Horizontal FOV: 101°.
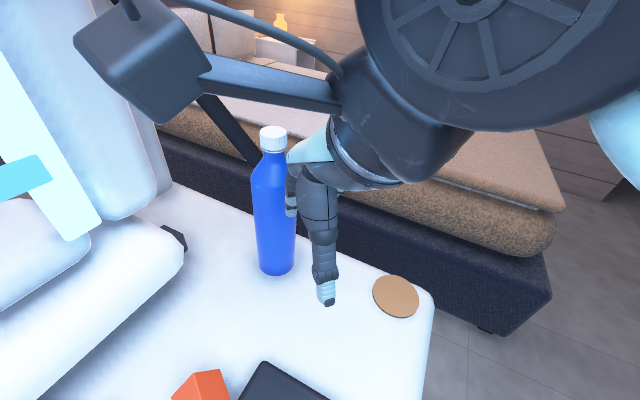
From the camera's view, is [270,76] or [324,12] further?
[324,12]

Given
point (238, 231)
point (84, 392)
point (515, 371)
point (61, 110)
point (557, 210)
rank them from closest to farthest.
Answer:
1. point (61, 110)
2. point (84, 392)
3. point (238, 231)
4. point (557, 210)
5. point (515, 371)

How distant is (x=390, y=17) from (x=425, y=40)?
10 millimetres

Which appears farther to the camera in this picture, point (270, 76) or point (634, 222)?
point (634, 222)

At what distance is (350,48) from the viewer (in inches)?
106.47

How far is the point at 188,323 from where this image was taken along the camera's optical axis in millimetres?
394

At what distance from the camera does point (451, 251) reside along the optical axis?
4.041ft

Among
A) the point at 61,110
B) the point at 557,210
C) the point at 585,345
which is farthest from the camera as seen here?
the point at 585,345

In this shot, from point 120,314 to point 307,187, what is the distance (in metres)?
0.33

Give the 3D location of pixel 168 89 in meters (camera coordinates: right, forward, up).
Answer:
(-0.044, 0.078, 0.032)

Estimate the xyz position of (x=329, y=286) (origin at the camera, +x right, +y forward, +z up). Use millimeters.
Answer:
(8, 211, -69)

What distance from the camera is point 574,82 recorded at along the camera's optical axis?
5.1cm

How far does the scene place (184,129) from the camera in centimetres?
164.1

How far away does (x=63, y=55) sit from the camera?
0.872ft

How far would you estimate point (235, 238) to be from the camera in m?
0.53

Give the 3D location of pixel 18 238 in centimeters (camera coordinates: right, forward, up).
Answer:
(-33.3, 29.4, -4.2)

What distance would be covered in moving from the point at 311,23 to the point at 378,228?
2.45 metres

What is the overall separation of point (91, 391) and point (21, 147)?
0.29 m

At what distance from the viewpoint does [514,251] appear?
114.4cm

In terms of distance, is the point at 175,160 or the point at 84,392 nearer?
the point at 84,392

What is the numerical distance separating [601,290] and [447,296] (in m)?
1.21

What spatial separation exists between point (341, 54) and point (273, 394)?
302.7 centimetres

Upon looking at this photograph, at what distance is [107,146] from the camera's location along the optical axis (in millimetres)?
331
